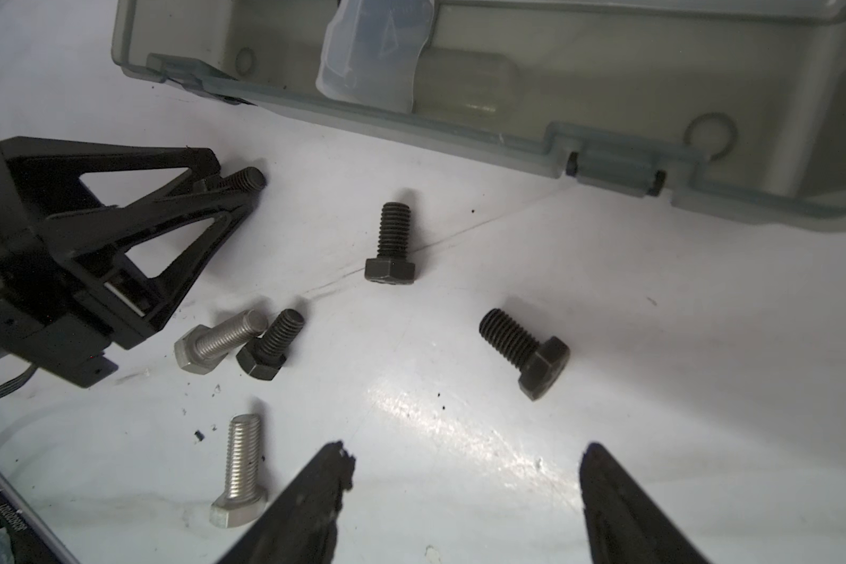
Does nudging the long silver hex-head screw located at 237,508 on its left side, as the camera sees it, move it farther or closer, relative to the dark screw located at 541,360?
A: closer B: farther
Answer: A
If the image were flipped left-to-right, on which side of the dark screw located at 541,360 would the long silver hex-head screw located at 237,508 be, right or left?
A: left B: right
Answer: B
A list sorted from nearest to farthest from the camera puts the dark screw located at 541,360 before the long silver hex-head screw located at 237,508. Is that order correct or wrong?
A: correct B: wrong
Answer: A
